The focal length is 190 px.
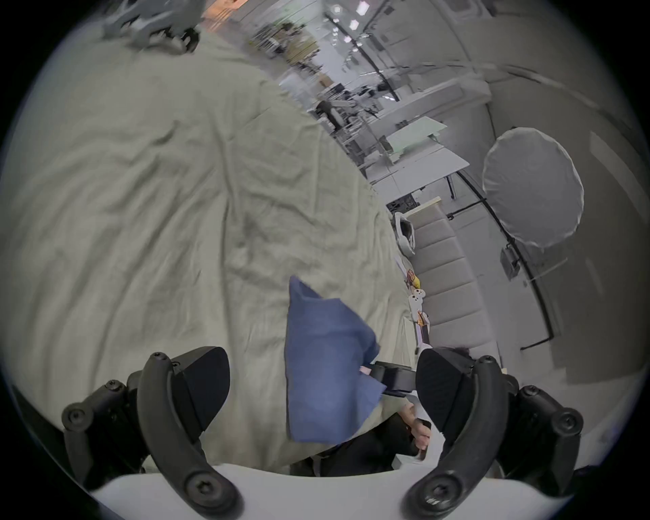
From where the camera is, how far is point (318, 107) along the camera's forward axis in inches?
117.69

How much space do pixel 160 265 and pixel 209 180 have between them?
0.395 ft

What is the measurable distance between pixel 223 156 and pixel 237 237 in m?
0.128

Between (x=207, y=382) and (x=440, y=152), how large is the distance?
392.0 centimetres

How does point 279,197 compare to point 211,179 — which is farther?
point 279,197

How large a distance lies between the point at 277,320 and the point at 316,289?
95mm

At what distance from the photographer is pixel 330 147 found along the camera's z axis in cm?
71.4

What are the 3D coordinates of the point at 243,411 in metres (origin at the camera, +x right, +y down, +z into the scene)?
(-0.069, 0.127, 0.121)

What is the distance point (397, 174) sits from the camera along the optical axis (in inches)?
123.41

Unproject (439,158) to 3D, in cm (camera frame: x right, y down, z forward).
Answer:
(193.8, -172.9, 259.3)

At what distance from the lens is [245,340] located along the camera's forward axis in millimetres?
157

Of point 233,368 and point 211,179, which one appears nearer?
point 233,368

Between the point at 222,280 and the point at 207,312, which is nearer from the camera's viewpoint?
the point at 207,312

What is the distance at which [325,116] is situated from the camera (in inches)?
118.34

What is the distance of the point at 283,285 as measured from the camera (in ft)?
0.749

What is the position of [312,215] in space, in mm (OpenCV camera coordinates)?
(-24, -86, 358)

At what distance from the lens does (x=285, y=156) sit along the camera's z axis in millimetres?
365

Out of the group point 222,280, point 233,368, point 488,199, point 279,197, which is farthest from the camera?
point 488,199

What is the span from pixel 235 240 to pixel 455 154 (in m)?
3.602

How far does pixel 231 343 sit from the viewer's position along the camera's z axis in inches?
5.68

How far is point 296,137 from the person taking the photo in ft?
1.499

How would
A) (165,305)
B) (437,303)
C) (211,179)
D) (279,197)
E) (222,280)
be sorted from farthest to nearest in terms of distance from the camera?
(437,303) > (279,197) > (211,179) > (222,280) > (165,305)

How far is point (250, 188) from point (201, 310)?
179mm
